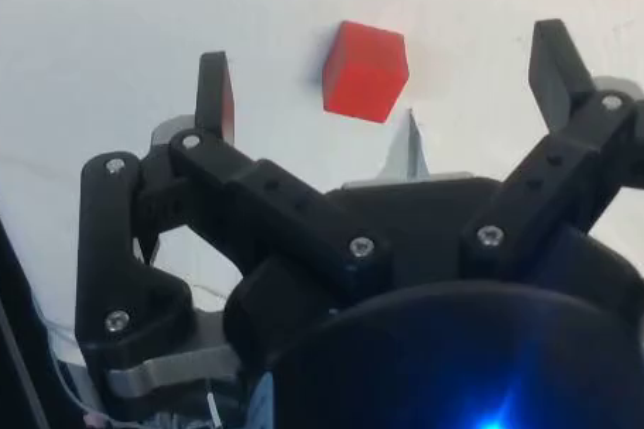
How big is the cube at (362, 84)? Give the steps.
True size ≈ 6.7 cm
Endpoints: (355, 116), (376, 28)
Size in the image = √((376 − 355)² + (116 − 28)²) = 90 px
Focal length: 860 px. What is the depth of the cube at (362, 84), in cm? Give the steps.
Depth = focal length × true size / size in the image = 860 × 6.7 / 90 = 64.0 cm
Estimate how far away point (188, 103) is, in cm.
69.6
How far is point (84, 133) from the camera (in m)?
0.723
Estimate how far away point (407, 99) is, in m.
0.689
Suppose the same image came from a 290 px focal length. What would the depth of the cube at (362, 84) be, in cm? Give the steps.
Depth = focal length × true size / size in the image = 290 × 6.7 / 90 = 21.6 cm
